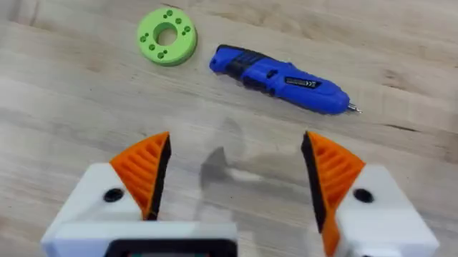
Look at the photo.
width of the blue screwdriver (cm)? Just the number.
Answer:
4.9
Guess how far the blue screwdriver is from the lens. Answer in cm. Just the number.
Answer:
36.4
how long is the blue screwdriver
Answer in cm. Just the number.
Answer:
22.8
